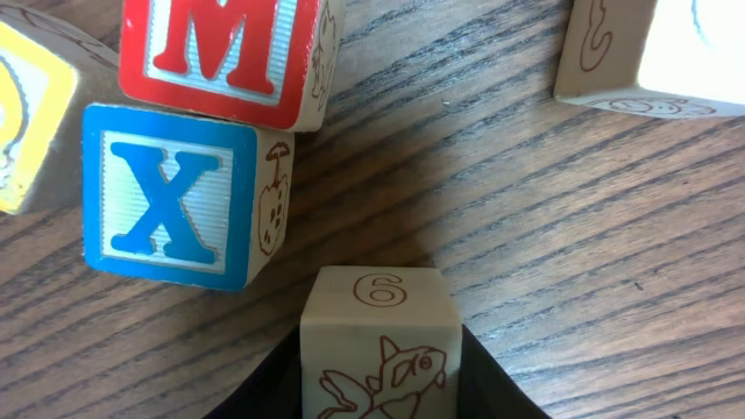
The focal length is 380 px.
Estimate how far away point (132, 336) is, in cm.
10.5
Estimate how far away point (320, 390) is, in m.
0.073
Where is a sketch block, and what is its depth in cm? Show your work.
Pixel: (381, 332)
Edges: (300, 342), (460, 342)
Apparent size = 460 - 300 = 160 px
Real size: about 3.0 cm
Distance from the camera = focal length * real size / apparent size = 380 * 3.0 / 160 = 7.1 cm
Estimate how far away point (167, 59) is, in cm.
6.1
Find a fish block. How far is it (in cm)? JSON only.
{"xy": [653, 64], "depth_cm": 6.0}
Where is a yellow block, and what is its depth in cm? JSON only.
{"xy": [29, 126], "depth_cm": 6.3}
